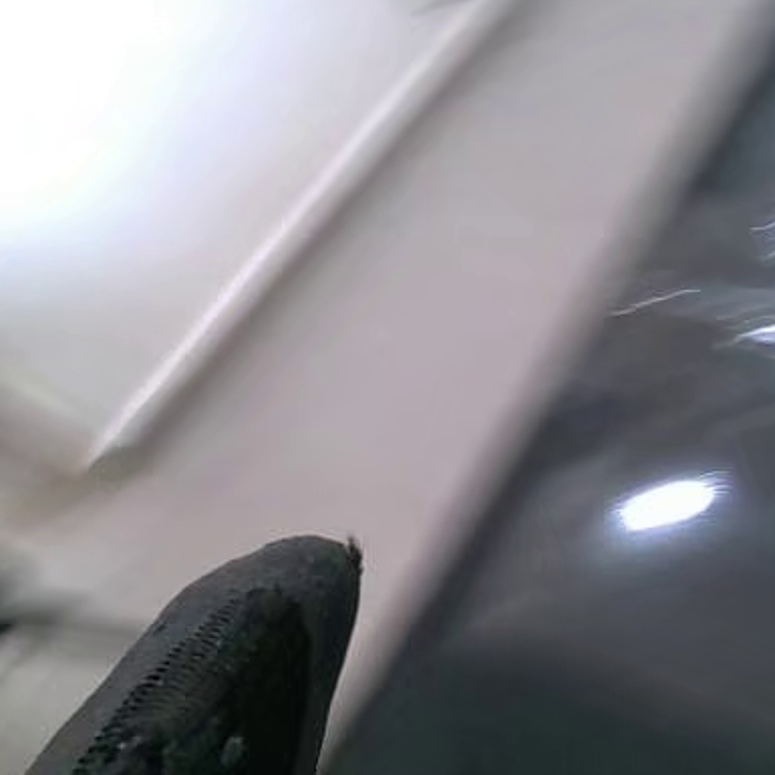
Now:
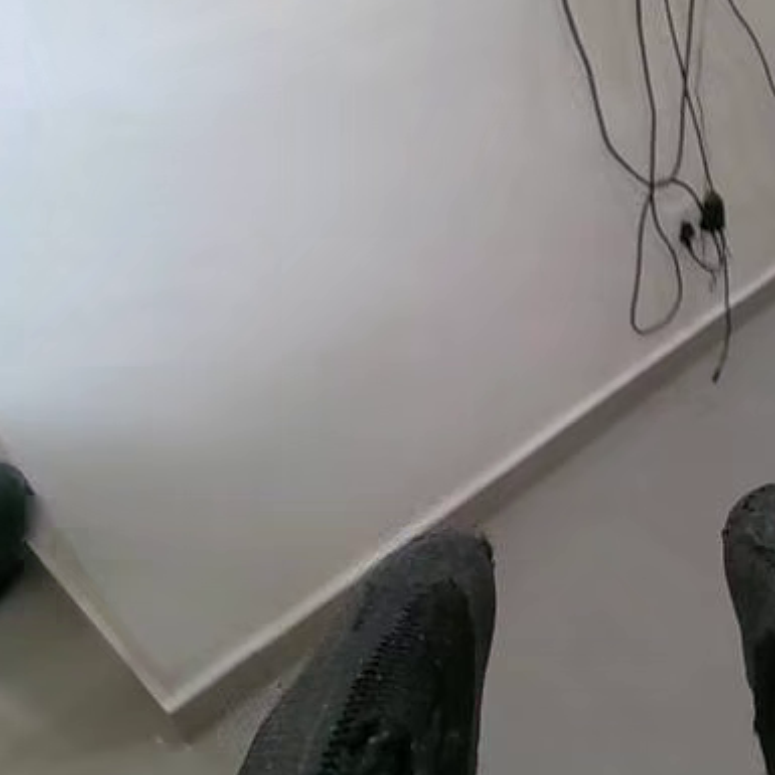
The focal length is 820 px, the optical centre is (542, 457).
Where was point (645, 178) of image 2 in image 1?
out of view
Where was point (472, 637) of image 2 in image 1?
on the gripper
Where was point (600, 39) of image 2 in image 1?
out of view
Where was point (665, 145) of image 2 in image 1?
out of view
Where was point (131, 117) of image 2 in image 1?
out of view
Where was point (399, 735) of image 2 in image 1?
on the gripper
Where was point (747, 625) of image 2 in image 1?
on the gripper
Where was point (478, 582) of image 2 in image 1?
on the gripper
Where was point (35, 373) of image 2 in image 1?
out of view
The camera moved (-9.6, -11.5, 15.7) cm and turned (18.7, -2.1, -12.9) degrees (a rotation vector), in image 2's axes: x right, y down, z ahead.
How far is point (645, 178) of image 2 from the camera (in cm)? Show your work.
Match in image 1: out of view, so can't triangulate
Depth by eye ~ 135.6 cm
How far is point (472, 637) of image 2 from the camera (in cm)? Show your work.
Match in image 1: it moves with the camera, so can't triangulate
Depth by eye ~ 8.1 cm
